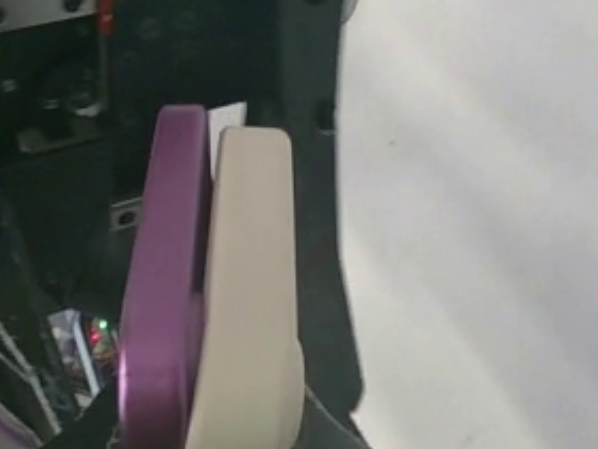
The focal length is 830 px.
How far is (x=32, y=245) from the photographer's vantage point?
22.7cm

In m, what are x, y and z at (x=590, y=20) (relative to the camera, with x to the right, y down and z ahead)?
(0.134, -0.094, 0.406)

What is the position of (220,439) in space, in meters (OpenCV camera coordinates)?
(-0.009, 0.024, 0.093)

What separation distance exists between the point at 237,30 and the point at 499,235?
213mm

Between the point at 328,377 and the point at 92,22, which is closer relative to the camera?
the point at 92,22

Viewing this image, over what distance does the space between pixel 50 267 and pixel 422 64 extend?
28.9cm

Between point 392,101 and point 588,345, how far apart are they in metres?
0.186

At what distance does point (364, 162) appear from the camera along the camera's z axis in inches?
18.58

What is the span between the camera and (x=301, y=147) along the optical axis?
0.220 metres

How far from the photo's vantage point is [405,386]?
0.400 metres

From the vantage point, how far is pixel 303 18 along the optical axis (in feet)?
0.695

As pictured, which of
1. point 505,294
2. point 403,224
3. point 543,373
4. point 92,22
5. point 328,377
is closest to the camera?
point 92,22

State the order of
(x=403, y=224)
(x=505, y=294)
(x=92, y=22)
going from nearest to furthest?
1. (x=92, y=22)
2. (x=505, y=294)
3. (x=403, y=224)

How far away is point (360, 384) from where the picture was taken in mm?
226

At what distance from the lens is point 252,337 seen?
0.100 meters

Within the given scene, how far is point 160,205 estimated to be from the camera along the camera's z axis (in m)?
0.121

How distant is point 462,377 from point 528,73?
0.497 ft

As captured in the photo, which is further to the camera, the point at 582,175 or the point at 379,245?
the point at 379,245

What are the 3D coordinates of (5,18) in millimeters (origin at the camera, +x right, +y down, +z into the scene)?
(-68, -48, 188)

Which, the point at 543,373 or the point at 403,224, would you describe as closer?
the point at 543,373

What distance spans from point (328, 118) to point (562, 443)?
0.191m

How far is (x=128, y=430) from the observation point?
94 millimetres

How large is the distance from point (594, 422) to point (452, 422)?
2.51 inches
